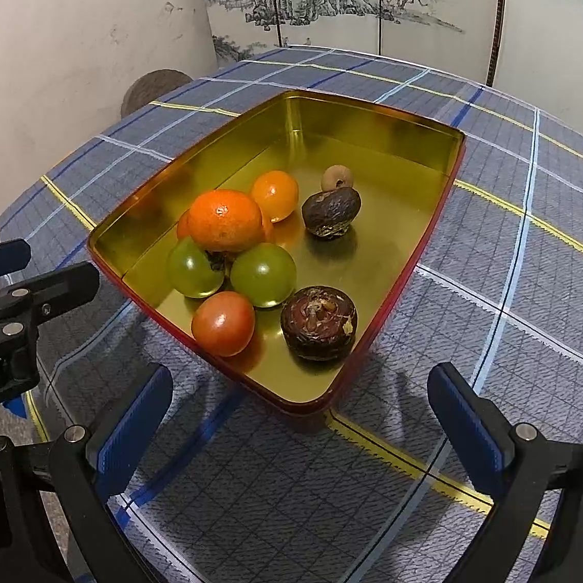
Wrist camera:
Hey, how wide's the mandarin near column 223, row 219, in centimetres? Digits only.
3.7
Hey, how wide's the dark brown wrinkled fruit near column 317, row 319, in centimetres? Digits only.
3.8
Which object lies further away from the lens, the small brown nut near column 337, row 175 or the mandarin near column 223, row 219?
small brown nut
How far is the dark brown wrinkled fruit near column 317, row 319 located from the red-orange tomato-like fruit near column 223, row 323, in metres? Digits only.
0.045
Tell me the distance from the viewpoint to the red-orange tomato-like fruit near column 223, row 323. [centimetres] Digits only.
14.7
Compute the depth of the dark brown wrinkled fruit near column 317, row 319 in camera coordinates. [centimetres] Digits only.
14.9
